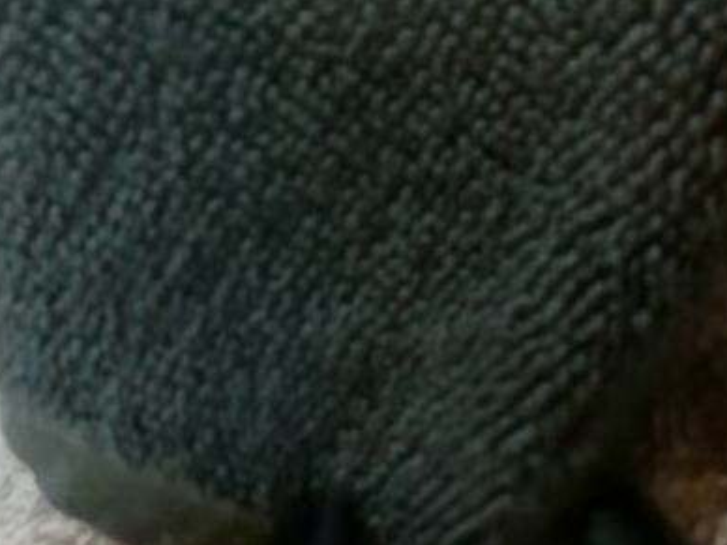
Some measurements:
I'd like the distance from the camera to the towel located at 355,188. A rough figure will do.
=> About 0.12 m
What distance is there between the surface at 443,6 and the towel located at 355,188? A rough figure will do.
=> About 0.02 m
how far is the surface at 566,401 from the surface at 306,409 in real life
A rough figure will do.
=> About 0.03 m
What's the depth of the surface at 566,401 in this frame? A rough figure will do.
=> About 0.12 m
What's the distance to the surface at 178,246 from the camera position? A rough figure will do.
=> About 0.13 m
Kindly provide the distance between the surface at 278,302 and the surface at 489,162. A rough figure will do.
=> About 0.03 m
